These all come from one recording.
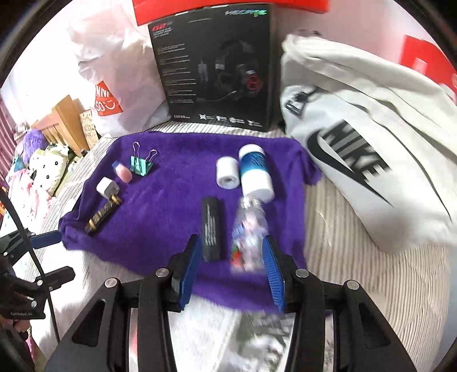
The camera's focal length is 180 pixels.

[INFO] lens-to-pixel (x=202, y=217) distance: 0.20 meters
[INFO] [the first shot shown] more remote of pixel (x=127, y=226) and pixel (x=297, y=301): pixel (x=127, y=226)
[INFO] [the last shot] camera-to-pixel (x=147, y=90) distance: 0.27 meters
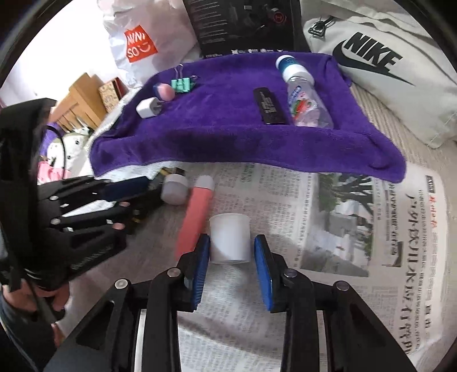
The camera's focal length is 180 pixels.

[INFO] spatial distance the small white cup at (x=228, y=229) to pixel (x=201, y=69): 0.30 meters
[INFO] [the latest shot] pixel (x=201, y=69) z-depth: 0.26 meters
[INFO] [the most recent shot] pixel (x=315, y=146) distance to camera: 0.13 meters
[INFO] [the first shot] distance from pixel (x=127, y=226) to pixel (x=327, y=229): 0.27 meters
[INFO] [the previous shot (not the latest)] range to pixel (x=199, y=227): 0.21 meters
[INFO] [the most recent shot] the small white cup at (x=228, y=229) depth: 0.10 meters
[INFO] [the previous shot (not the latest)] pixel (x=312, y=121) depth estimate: 0.21 meters
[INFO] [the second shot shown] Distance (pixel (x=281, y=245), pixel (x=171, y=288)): 0.09 meters
